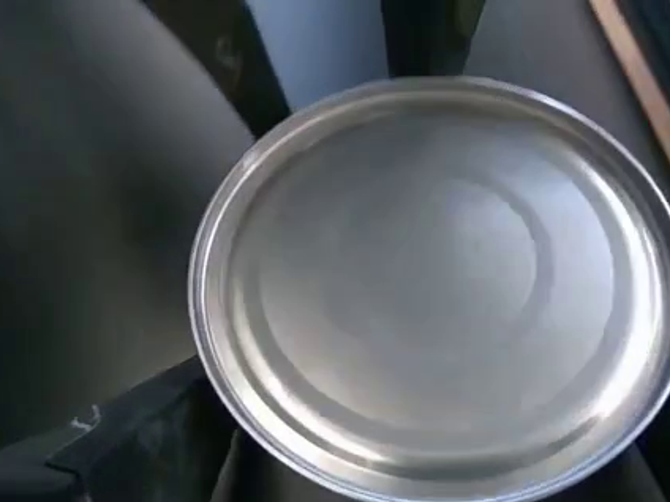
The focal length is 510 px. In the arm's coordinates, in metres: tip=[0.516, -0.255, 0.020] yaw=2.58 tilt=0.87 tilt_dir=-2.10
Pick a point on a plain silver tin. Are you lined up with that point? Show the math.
Plain silver tin: pixel (443, 291)
Where the gripper would land if lowered straight down: (444, 372)
Offset right in the image ≈ -0.001 m
Offset up in the image ≈ 0.007 m
Image right, in the arm's axes = (cos(yaw), sin(yaw)) = (cos(2.58), sin(2.58)) = (-0.846, 0.533)
Image up, in the arm's axes = (-sin(yaw), cos(yaw)) = (-0.533, -0.846)
Move = offset right × image right + offset up × image up = -0.001 × (-0.846, 0.533) + 0.007 × (-0.533, -0.846) = (-0.003, -0.006) m
Goal = tip + move = (0.516, -0.255) + (-0.003, -0.006) = (0.513, -0.261) m
Length of the move = √((-0.003)² + (-0.006)²) = 0.007 m
Lined up (within 0.02 m)? 0.007 < 0.02, so yes
